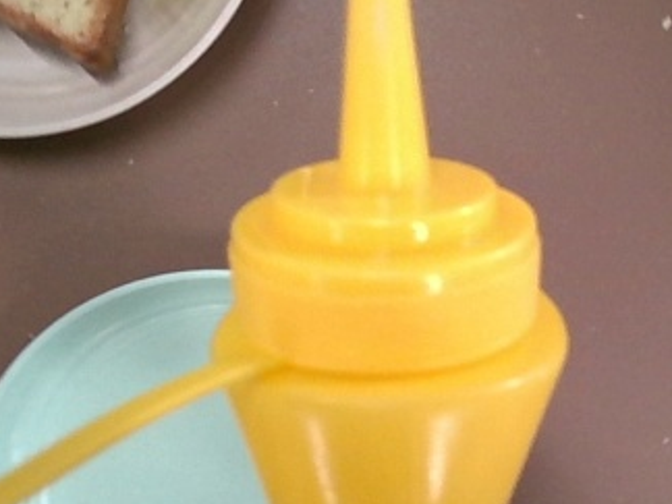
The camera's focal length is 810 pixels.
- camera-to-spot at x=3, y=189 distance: 339 mm
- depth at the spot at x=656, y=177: 323 mm
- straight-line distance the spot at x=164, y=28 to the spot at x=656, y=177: 200 mm
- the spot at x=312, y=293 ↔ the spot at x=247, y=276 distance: 10 mm
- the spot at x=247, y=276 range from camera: 103 mm
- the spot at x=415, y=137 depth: 112 mm
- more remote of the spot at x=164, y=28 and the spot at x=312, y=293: the spot at x=164, y=28
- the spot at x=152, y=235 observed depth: 337 mm
